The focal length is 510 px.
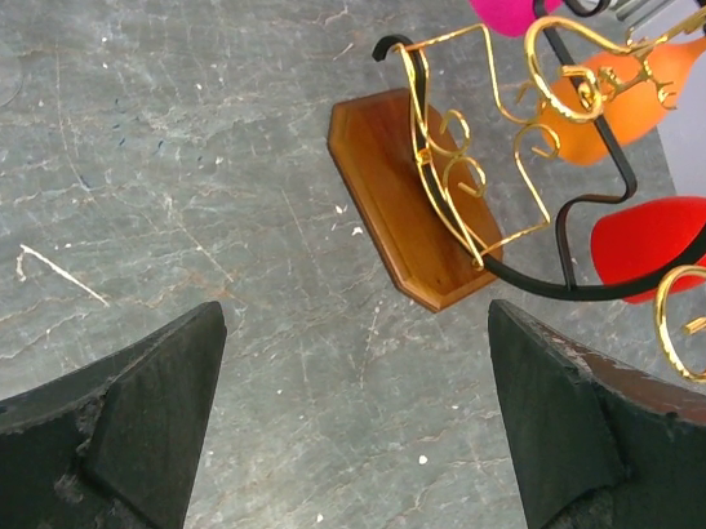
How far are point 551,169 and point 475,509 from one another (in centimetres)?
37.7

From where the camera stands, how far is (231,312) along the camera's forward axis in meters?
0.388

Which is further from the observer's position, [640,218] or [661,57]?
[640,218]

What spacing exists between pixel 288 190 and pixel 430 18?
29.1cm

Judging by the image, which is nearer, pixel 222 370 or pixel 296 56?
pixel 222 370

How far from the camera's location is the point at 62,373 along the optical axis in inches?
13.09

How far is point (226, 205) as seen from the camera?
0.408m

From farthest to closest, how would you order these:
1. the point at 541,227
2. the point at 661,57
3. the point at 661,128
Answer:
the point at 661,128
the point at 541,227
the point at 661,57

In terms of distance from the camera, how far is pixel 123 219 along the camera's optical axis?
372mm

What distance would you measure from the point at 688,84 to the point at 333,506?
2.387 feet

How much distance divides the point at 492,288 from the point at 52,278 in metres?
0.377

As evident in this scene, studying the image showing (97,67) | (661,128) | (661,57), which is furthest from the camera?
(661,128)

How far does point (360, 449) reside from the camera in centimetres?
40.3

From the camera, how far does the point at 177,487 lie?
115 millimetres

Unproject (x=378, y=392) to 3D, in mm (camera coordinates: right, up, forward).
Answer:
(21, -106, 421)

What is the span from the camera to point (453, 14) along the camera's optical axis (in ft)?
1.908

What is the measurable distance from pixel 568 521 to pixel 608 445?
0.084ft

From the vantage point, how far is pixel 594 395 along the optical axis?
3.17 inches

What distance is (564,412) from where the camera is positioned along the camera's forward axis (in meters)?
0.091

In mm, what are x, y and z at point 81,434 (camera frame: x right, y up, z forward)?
(-41, -26, 78)

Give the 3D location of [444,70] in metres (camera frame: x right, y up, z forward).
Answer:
(0.102, 0.216, 0.551)

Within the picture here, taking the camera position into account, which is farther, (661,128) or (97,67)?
(661,128)

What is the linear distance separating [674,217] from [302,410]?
0.324m
